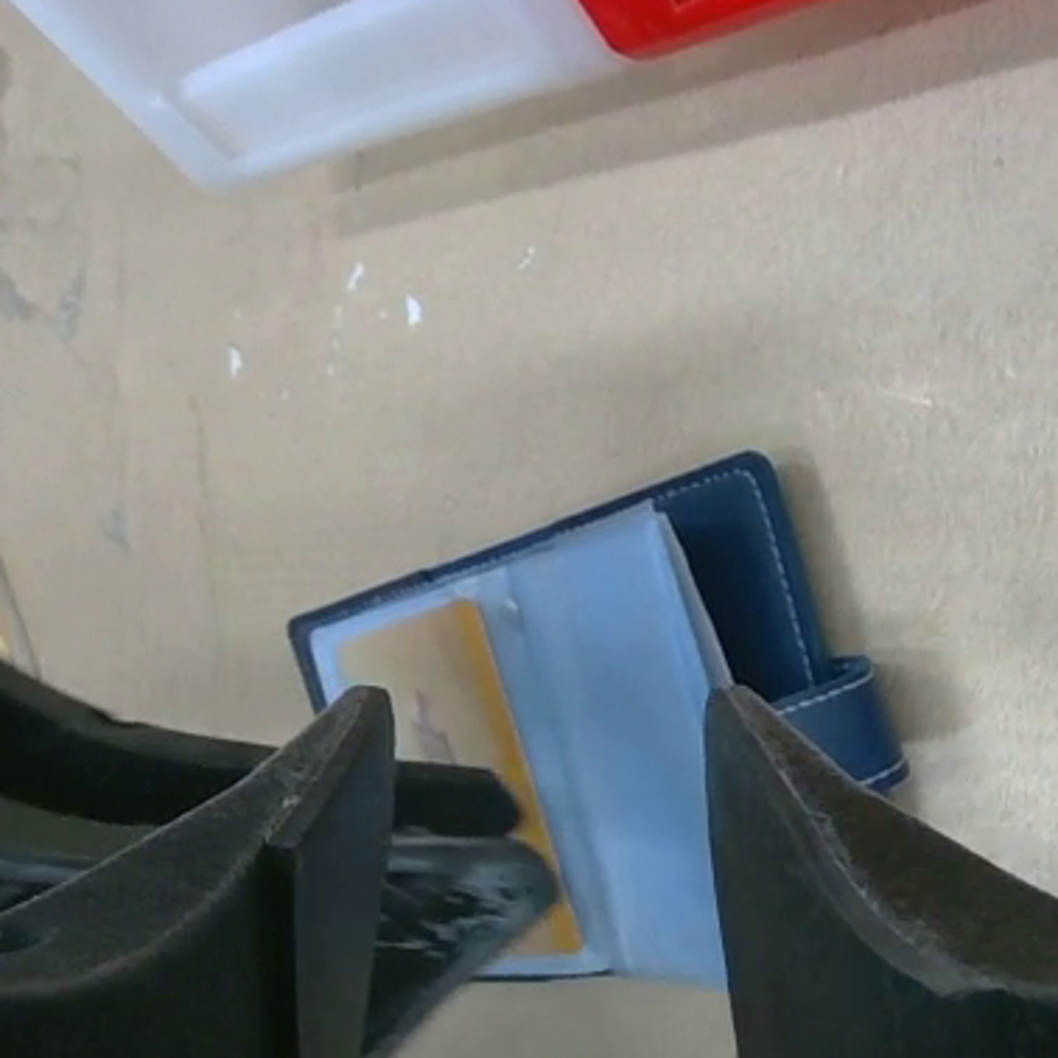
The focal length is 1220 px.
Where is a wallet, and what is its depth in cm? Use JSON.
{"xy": [639, 608], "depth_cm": 24.1}
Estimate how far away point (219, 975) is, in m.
0.071
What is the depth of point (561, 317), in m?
0.264
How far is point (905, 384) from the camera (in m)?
0.219
